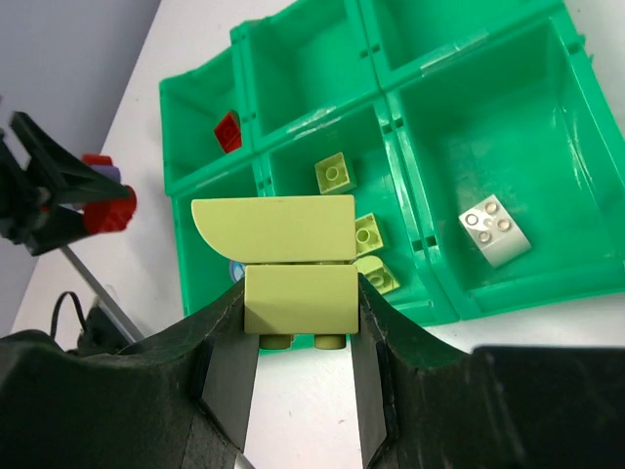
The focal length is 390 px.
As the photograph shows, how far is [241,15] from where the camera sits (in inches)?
19.28

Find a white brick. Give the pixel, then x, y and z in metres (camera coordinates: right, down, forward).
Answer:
(495, 230), at (0.132, -0.002, 0.288)

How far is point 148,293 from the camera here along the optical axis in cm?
52.2

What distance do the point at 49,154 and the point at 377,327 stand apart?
0.399 meters

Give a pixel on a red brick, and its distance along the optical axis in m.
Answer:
(228, 130), 0.439 m

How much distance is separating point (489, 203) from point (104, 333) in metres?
0.531

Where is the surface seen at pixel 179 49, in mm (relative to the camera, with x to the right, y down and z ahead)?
(-203, -264, 548)

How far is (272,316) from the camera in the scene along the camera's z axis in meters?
0.108

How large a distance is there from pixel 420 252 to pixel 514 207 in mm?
101

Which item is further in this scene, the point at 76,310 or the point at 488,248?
the point at 76,310

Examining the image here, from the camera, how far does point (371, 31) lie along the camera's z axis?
29.3 cm

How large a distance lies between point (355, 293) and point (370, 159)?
274 mm

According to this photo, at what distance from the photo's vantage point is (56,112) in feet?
1.954

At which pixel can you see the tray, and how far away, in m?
(459,293), 0.264 m

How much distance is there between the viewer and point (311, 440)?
0.372m

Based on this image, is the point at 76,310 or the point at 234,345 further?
the point at 76,310

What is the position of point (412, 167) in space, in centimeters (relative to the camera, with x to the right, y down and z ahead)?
(6.5, -4.5, 26.8)

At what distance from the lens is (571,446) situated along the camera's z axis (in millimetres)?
29

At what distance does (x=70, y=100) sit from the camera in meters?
0.602

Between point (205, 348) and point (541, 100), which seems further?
point (541, 100)
